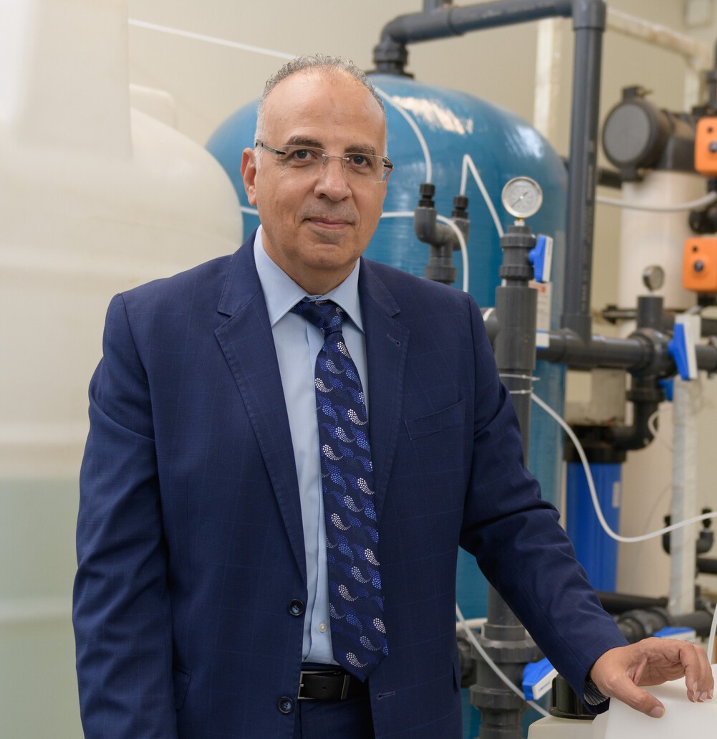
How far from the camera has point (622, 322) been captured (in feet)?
12.1

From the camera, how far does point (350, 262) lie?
122cm

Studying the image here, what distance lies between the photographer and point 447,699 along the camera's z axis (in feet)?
4.10

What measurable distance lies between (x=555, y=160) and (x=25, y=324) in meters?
1.77

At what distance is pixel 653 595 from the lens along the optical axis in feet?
11.5

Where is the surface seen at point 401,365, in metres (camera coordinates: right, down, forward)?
(0.05, -0.01, 1.25)

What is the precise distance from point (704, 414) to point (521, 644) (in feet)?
11.3

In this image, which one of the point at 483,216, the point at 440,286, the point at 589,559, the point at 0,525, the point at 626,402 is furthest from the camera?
the point at 626,402

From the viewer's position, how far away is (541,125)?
142 inches

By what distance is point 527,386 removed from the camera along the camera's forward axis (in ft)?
6.52

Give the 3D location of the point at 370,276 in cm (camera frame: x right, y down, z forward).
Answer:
(2, -12, 133)

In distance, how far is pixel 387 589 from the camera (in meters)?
1.20

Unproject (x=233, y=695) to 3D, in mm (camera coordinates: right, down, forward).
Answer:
(-138, 361, 1140)

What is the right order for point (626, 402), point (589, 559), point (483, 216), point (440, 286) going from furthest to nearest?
point (626, 402), point (589, 559), point (483, 216), point (440, 286)

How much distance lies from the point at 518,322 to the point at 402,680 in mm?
942

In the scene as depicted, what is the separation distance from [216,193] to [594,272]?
3.37m

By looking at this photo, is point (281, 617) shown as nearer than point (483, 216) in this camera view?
Yes

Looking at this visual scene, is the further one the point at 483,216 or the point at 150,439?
the point at 483,216

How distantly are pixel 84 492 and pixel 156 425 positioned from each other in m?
0.12

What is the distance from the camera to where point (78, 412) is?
1749 mm

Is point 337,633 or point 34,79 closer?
point 337,633

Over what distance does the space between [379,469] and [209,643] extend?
10.7 inches

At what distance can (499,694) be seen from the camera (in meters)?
1.92
